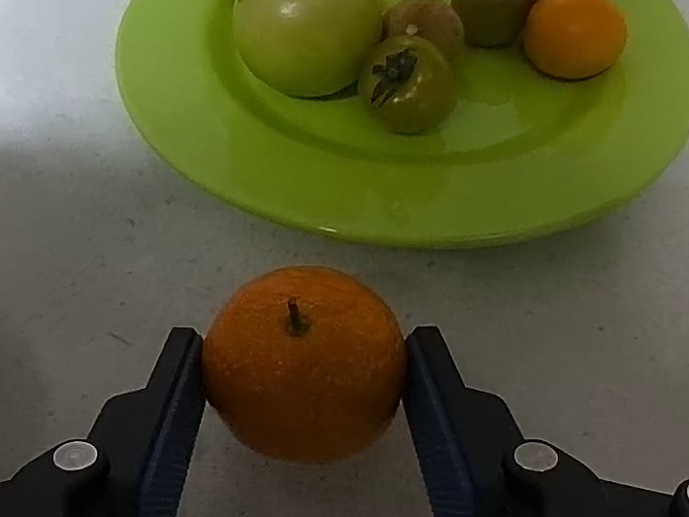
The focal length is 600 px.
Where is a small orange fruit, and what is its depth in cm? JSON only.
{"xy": [303, 353], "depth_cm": 10.1}
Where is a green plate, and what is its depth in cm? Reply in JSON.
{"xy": [535, 155], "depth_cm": 17.1}
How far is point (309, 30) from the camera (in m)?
0.177
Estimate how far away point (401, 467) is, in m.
0.130
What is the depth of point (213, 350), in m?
0.108
